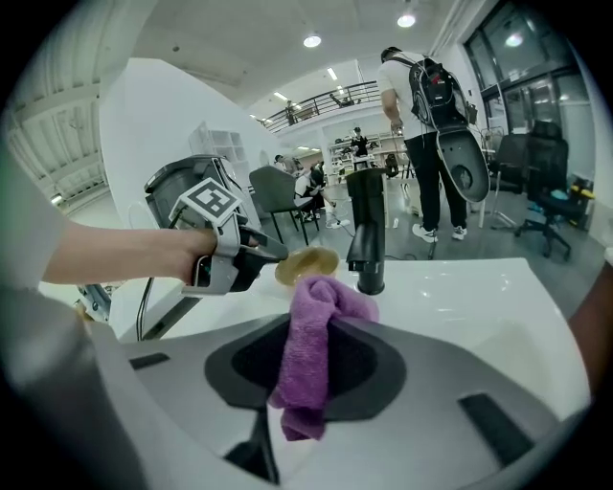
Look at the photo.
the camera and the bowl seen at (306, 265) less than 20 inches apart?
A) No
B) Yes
B)

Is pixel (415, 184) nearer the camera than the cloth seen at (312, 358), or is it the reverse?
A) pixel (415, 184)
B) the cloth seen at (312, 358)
B)

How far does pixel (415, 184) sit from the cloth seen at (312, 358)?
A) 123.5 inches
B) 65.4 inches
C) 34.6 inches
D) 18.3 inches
B)

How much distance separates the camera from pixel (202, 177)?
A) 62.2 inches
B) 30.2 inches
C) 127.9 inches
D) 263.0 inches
B)

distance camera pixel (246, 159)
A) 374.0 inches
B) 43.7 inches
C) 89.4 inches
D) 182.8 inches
C)

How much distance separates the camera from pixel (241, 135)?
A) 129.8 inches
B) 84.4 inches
B)

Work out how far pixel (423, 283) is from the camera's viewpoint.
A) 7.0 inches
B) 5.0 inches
A)

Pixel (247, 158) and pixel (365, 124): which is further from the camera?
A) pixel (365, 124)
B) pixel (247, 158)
A)

